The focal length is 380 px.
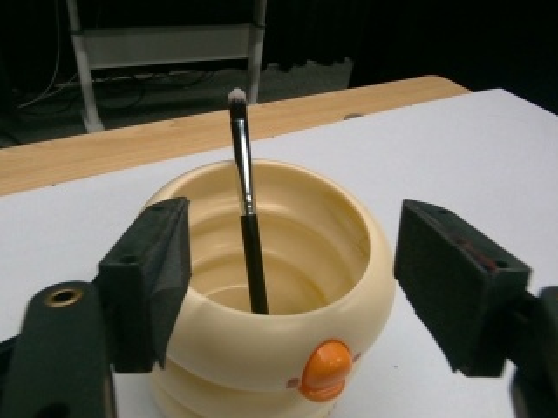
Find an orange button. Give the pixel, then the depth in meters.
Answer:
(326, 366), 0.112 meters

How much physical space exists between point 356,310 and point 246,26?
1.76 meters

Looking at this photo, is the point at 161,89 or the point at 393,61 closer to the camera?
the point at 393,61

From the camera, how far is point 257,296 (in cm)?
15.2

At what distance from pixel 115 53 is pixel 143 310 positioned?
1.63m

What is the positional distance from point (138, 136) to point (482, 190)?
33.8 cm

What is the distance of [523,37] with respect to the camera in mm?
1111

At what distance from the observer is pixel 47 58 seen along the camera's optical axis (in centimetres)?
138.5

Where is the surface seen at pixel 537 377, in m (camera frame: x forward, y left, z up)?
(0.063, -0.042, -0.027)

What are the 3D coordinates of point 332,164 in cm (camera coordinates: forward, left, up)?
(35.7, -4.9, 4.1)

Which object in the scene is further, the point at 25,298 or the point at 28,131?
the point at 28,131

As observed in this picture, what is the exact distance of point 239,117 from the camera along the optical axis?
149 millimetres

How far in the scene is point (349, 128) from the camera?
1.358 feet

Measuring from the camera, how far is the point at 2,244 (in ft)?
0.76

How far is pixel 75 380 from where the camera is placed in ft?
0.15

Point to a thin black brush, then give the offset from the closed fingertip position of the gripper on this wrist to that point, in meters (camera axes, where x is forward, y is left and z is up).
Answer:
(246,209), offset (0.039, 0.016, 0.007)

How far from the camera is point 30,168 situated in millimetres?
319

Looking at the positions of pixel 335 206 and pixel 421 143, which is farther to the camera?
pixel 421 143

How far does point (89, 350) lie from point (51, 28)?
1.63 meters
